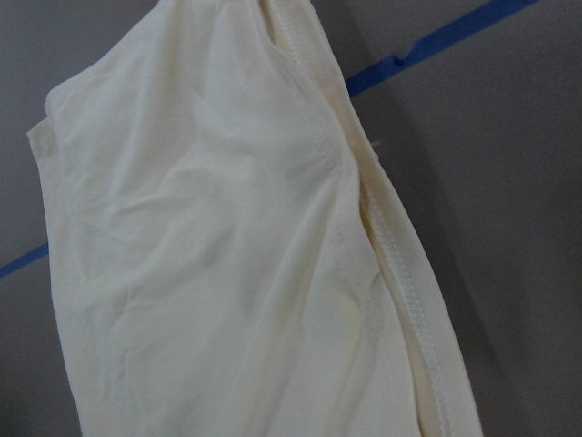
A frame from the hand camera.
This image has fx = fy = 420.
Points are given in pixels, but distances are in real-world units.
distance from the spot at pixel 131,305 to the spot at pixel 471,178 is roughly two hundred thirty-two millimetres
The camera sees the spot at pixel 131,305 at a depth of two hundred ninety-two millimetres.
In terms of distance to the camera, between the spot at pixel 66,330 and the spot at pixel 471,178 the larger belongs to the spot at pixel 66,330.
The range from the camera to the spot at pixel 332,120 is two hundred ten millimetres.
The direct distance between the spot at pixel 66,330 and the spot at pixel 84,373 works out to thirty-seven millimetres.
The Euclidean distance from the spot at pixel 332,120 to the spot at pixel 554,210 measures one hundred six millimetres.
In this photo, of the spot at pixel 554,210 and the spot at pixel 84,373, the one closer to the camera is the spot at pixel 554,210.
